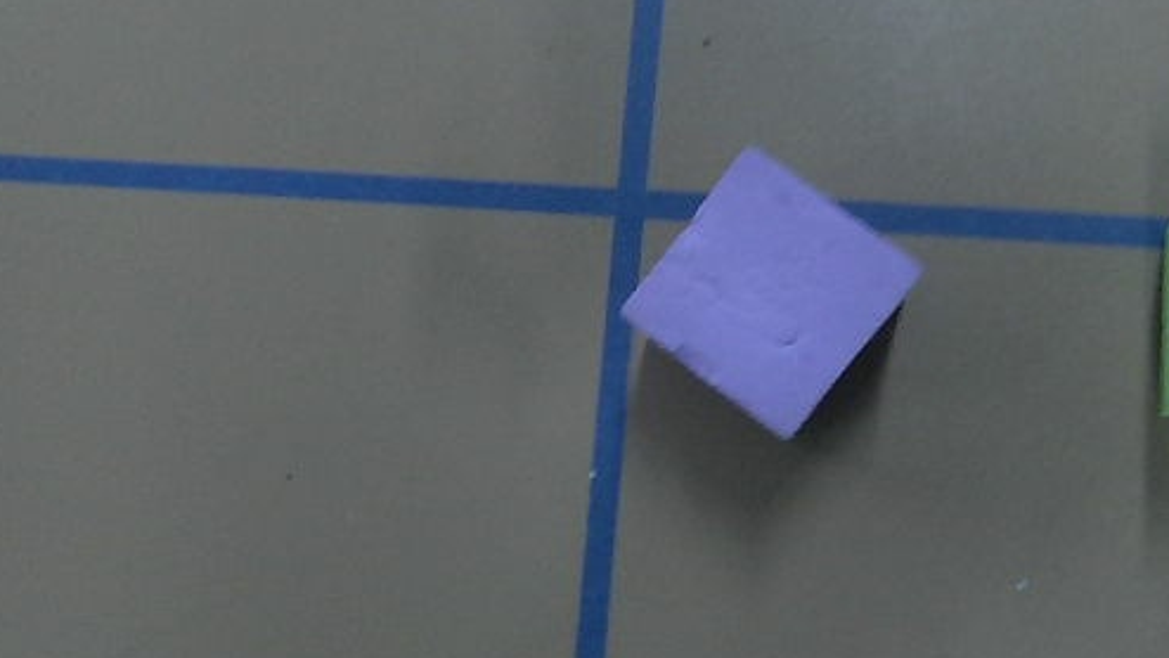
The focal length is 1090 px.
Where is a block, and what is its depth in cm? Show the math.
Pixel: (777, 285)
Endpoints: (704, 380), (836, 207)
Span in the image = sqrt((836 - 704)^2 + (380 - 207)^2) = 218 px
Real span ≈ 5.9 cm
Distance = focal length * real span / span in the image = 1090 * 5.9 / 218 = 29.5 cm
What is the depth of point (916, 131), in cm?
34.2
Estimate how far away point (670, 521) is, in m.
0.346
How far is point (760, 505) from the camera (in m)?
0.342
